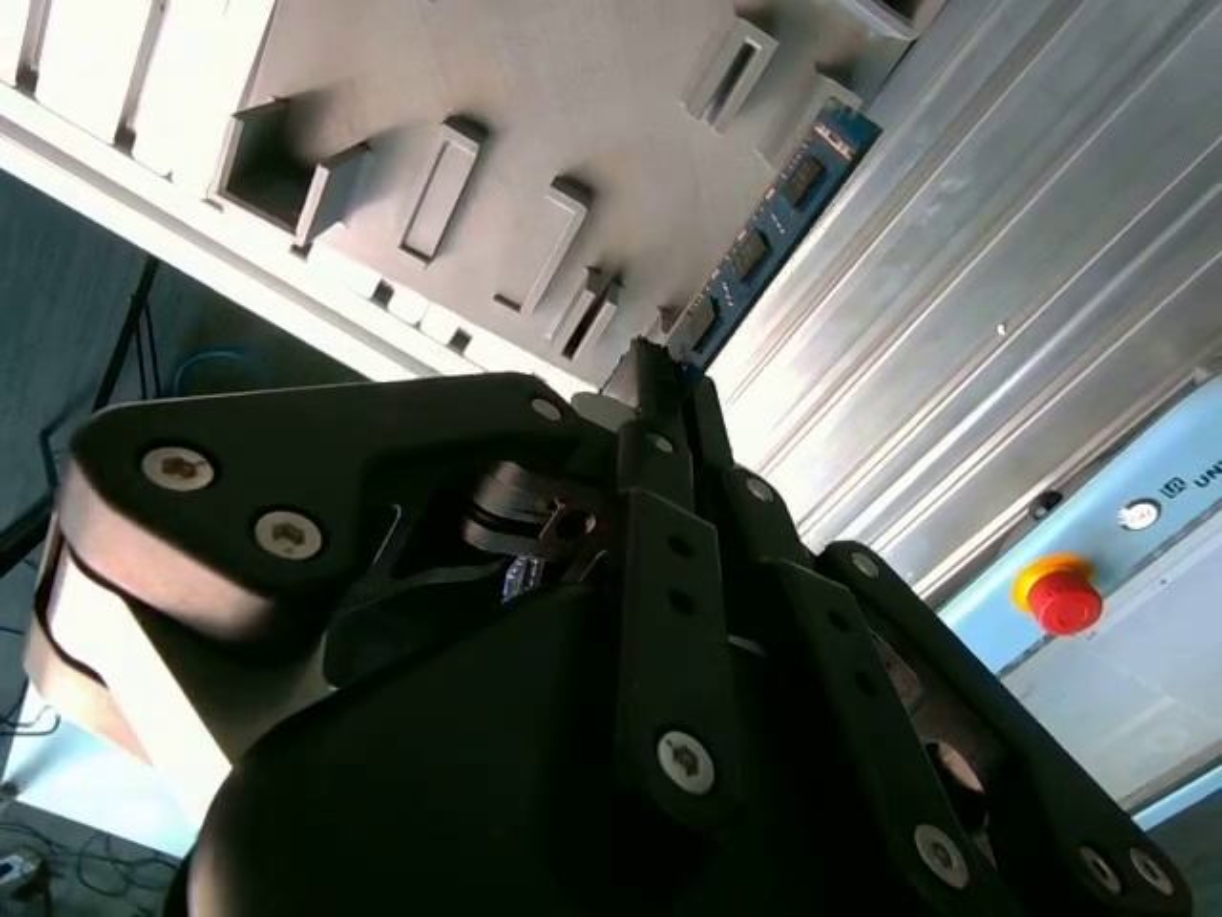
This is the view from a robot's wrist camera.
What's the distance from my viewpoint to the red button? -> 334 millimetres
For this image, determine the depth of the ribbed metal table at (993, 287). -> 321 millimetres
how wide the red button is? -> 33 millimetres
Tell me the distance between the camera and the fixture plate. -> 285 millimetres
